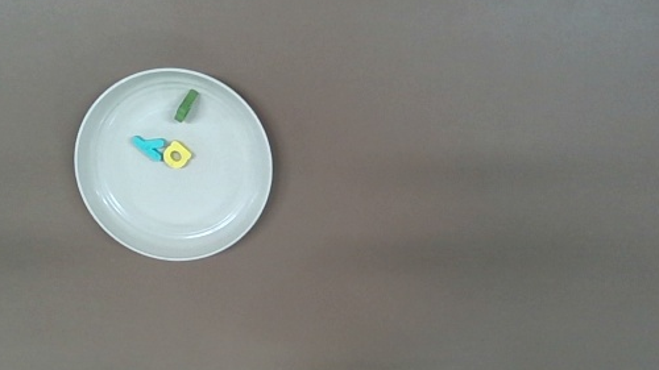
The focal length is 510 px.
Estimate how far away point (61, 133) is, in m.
0.526
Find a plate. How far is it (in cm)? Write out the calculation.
Location: (187, 213)
Opposite edges: (75, 164), (272, 164)
Size in pixels = 272 - 75 = 197 px
Real size ≈ 19.8 cm
Distance = focal length × real size / size in pixels = 510 × 19.8 / 197 = 51.3 cm
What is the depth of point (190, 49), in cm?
49.9
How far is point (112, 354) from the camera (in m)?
0.612
